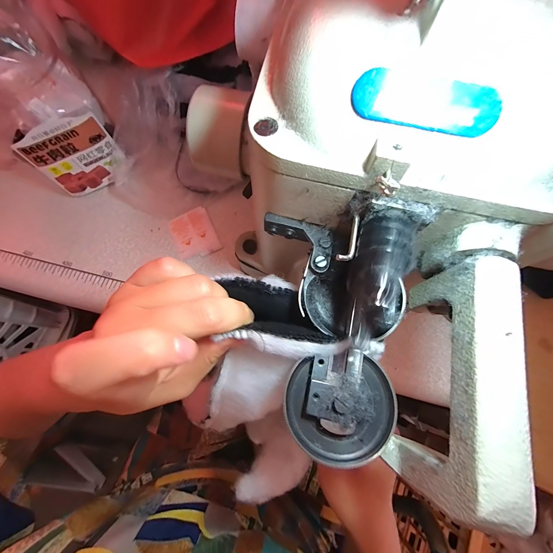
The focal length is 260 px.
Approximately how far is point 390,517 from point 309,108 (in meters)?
0.28

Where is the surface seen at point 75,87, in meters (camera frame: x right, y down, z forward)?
(-0.197, -0.185, 0.252)

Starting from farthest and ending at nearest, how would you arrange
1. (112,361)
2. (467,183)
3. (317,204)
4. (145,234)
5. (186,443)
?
(186,443) → (145,234) → (317,204) → (467,183) → (112,361)

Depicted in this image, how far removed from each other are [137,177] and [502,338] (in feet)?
1.21

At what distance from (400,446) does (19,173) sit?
1.670ft

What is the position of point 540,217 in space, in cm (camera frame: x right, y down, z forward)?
(10.6, -2.4, 10.4)

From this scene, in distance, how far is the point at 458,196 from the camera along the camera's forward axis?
104 mm

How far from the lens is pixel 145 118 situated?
0.30m

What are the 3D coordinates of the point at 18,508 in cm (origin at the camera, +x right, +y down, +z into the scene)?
(-21.9, 19.7, 21.9)

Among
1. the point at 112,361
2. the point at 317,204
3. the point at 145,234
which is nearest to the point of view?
the point at 112,361

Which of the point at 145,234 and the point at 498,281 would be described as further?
the point at 145,234

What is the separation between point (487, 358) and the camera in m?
0.10

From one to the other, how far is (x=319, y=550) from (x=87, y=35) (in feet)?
2.51

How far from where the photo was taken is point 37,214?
33.1 cm

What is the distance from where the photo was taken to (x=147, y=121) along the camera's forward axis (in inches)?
11.91

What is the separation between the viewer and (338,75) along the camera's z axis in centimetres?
9.6

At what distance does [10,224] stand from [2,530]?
32.0 centimetres

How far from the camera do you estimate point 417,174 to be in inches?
3.95

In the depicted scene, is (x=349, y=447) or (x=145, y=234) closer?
(x=349, y=447)

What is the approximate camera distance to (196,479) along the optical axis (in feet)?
1.14

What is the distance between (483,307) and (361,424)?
0.267 feet

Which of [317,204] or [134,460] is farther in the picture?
[134,460]

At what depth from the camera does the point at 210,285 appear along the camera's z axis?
0.14 m
